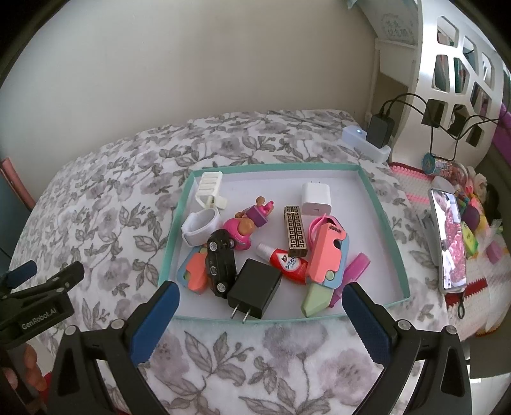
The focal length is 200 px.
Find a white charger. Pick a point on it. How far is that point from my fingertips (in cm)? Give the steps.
Where the fingertips would meet: pixel (260, 278), depth ≈ 12.9 cm
White charger: pixel (316, 200), depth ≈ 25.9 cm
Forward = object depth - fingertip depth = 25.9 - 12.9 = 13.0 cm
Right of the fingertips ≈ 7.7 cm
Down from the fingertips ≈ -6.9 cm
Straight-line distance = sqrt(forward^2 + right^2 + down^2) = sqrt(13.0^2 + 7.7^2 + (-6.9)^2) = 16.6 cm
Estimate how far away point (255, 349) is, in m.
0.183
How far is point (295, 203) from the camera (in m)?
0.294
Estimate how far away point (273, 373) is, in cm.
16.5
